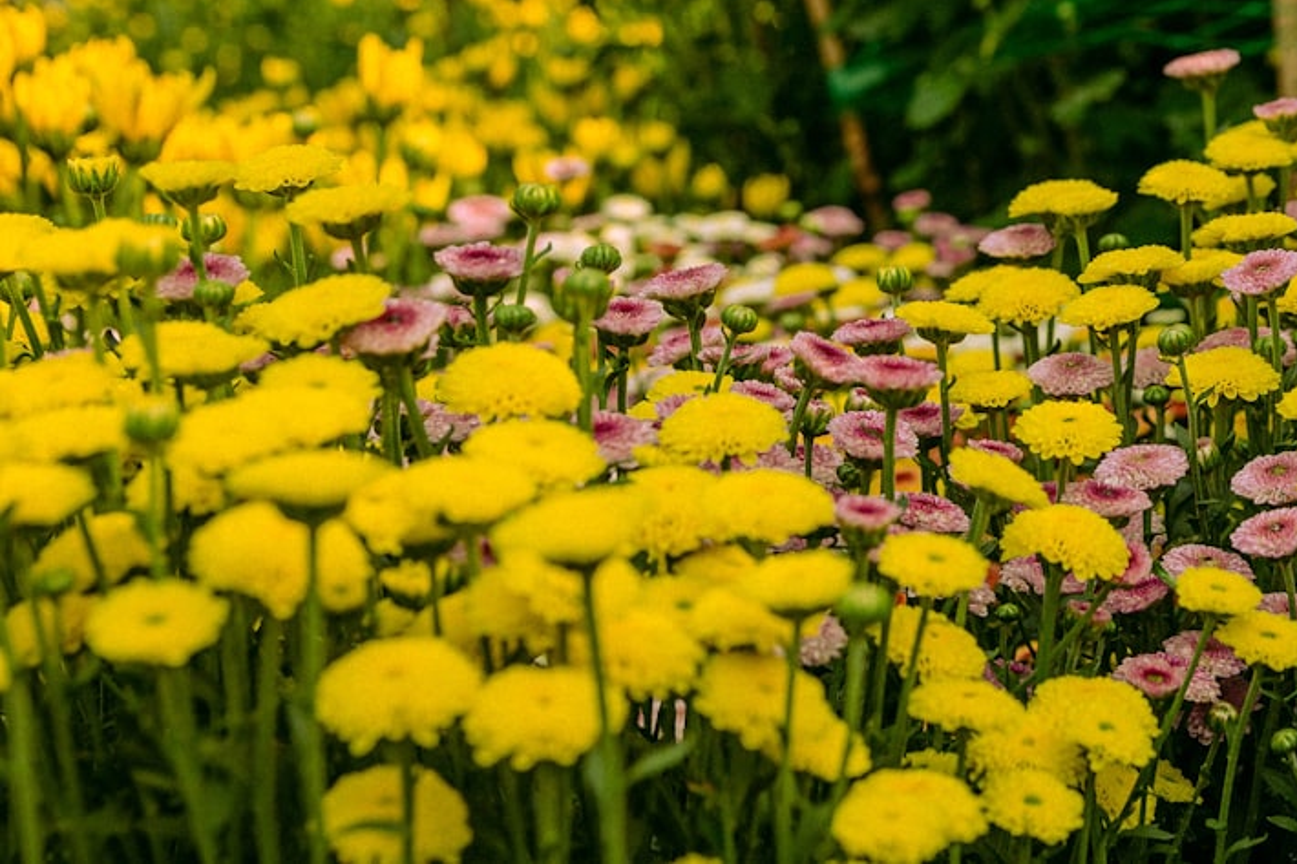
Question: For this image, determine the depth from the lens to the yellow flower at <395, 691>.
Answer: 59.5 cm.

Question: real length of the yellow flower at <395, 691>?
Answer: 4.0 cm.

